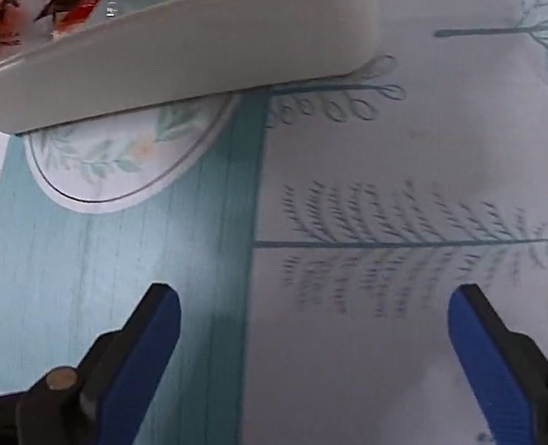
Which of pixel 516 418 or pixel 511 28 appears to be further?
pixel 511 28

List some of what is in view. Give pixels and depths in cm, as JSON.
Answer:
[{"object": "white bin", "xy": [199, 44], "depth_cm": 17.6}, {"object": "tree-print sheet", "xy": [456, 125], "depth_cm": 18.9}]

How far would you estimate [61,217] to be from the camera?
10.42 inches

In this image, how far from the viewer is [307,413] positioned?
0.188 meters

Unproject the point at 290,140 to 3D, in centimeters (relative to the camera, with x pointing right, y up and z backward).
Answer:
(0.8, 4.1, -21.7)

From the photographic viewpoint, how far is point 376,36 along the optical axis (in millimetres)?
191

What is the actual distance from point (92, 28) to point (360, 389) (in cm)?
19.3

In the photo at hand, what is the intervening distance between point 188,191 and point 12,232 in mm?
157

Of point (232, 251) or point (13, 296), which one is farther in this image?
point (13, 296)

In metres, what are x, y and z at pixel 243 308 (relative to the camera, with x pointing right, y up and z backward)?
(-0.015, -0.041, -0.209)

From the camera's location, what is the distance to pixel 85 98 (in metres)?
0.233

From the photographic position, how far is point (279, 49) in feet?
0.598

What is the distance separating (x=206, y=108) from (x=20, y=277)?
0.585 ft

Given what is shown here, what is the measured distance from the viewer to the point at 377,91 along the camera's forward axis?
20.6cm

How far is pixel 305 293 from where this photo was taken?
0.199 metres

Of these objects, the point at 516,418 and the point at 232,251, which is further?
the point at 232,251

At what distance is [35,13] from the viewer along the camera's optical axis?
0.214 meters

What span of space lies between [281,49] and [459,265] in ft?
0.404
